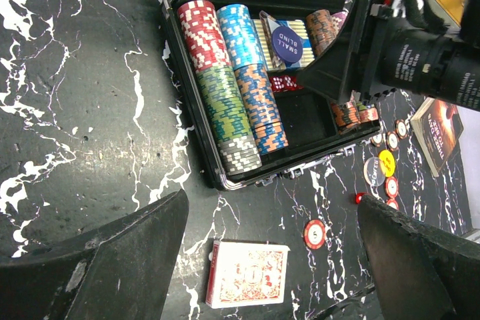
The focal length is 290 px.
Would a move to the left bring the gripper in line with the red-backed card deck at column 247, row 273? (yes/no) Yes.
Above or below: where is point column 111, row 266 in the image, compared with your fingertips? Below.
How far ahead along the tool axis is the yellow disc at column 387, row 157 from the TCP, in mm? 263 mm.
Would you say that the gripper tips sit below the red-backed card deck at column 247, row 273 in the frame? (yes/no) No.
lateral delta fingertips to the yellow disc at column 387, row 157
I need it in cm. Right 20.7 cm.
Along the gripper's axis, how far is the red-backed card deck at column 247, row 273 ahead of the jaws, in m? 0.026 m.
